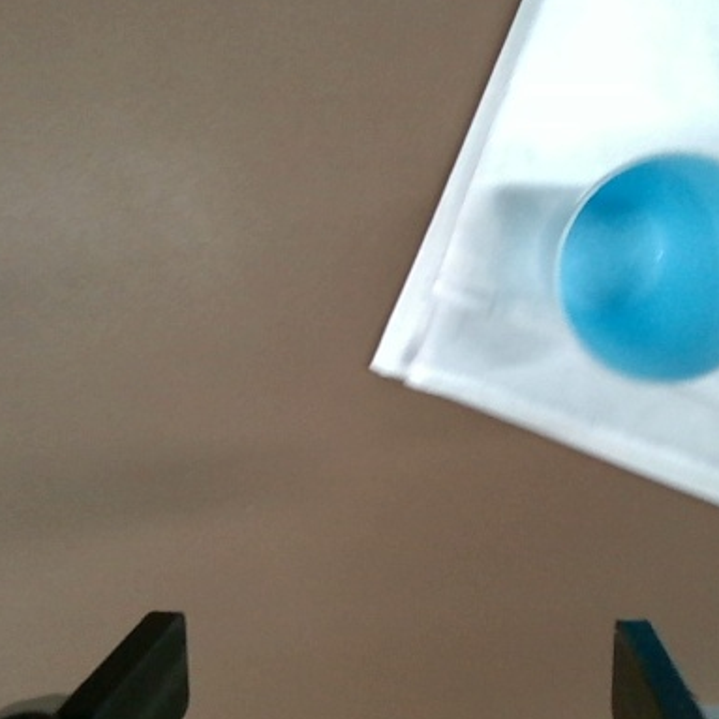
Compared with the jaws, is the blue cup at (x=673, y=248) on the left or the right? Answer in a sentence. For the blue cup at (x=673, y=248), it's right.
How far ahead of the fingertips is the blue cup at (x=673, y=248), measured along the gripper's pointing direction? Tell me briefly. 0.153 m along the approach axis.
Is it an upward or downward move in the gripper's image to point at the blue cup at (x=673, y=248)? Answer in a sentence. Shift up.
